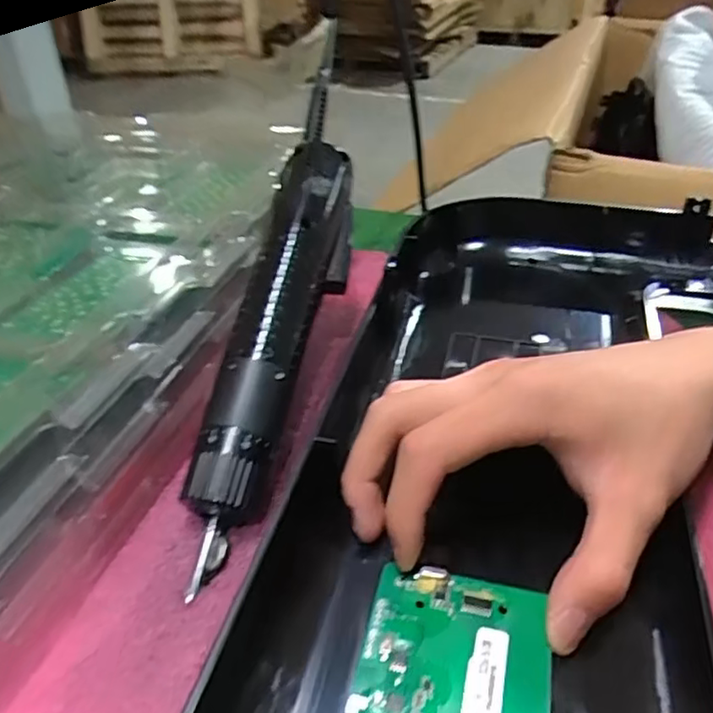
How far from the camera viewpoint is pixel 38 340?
277mm

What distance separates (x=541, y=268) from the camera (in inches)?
16.14

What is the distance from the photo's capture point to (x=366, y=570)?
23.7cm

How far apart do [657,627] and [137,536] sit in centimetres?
19.8

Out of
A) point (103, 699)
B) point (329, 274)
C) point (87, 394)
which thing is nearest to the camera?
point (103, 699)

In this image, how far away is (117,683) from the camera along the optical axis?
0.690 ft

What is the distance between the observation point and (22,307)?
11.91 inches

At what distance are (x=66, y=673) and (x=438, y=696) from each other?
0.405 feet

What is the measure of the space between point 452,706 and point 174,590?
110mm

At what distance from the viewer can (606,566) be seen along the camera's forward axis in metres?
0.21

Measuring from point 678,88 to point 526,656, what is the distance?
2.196ft

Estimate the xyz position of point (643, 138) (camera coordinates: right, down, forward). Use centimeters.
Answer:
(40.4, -30.6, 89.7)

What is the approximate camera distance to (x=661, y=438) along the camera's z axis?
0.740 feet

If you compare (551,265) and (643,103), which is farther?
(643,103)

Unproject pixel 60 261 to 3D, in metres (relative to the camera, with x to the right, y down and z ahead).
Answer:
(-0.156, -0.050, 0.335)

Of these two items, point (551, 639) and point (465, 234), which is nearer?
point (551, 639)

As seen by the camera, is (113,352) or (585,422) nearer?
(585,422)

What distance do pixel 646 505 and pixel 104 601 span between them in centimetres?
19.7

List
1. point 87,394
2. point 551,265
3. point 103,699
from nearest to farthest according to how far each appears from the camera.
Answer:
point 103,699, point 87,394, point 551,265

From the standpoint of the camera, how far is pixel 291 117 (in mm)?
436

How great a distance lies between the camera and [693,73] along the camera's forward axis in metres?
0.71

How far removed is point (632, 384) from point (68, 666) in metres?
0.22

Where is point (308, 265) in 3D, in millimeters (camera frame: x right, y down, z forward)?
(-23, -43, 302)
